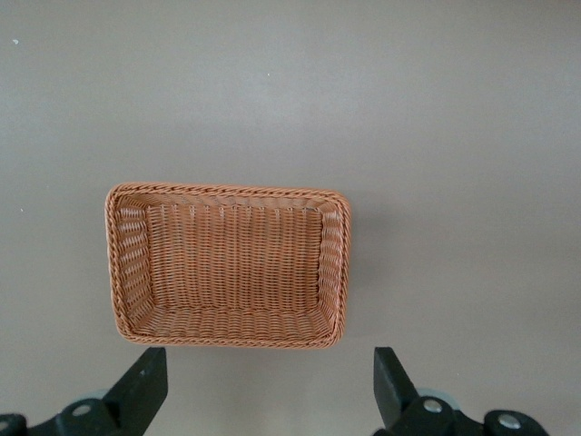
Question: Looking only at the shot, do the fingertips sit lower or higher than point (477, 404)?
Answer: higher

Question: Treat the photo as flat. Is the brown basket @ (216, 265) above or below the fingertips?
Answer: above

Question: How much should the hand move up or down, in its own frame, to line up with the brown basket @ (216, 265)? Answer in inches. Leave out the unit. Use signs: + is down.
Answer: 1.7

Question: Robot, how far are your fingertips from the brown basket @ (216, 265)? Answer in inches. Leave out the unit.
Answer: 16.3

